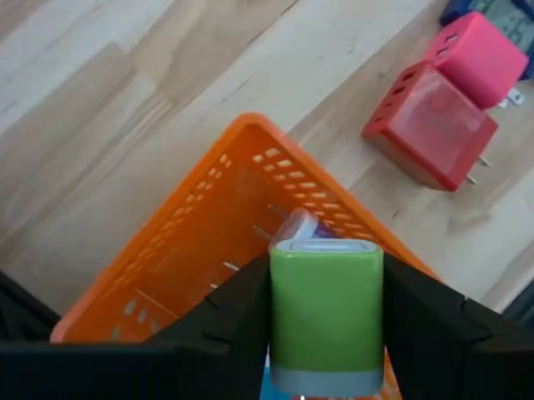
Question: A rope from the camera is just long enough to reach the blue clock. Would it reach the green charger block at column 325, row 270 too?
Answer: yes

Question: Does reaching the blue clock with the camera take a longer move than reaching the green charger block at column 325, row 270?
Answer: yes

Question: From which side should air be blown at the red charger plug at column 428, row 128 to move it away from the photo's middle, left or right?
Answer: left

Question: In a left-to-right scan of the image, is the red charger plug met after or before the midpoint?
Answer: after

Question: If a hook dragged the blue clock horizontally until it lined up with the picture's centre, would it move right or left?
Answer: left

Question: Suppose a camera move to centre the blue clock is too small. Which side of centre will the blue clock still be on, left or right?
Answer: right

